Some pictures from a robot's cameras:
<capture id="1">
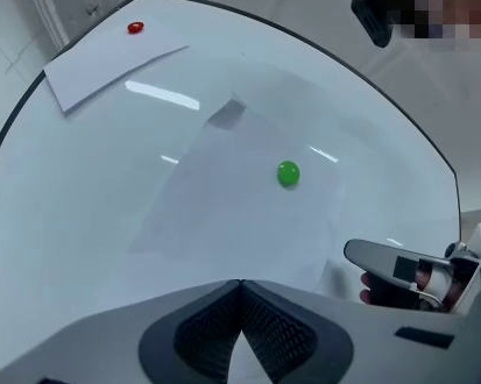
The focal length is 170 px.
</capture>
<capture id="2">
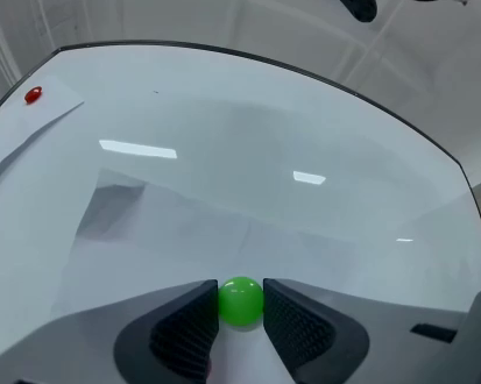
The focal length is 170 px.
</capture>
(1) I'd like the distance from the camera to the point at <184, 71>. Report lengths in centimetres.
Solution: around 19.8 cm
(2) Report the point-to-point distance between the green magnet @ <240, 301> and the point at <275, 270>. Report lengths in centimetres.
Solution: around 3.2 cm
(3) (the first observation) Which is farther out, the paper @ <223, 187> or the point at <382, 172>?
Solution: the point at <382, 172>
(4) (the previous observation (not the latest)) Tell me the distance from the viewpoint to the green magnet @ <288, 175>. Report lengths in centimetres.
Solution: around 20.8 cm
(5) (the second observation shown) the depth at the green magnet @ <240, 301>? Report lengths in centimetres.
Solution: around 10.2 cm
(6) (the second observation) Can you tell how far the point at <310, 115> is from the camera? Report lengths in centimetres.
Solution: around 20.2 cm
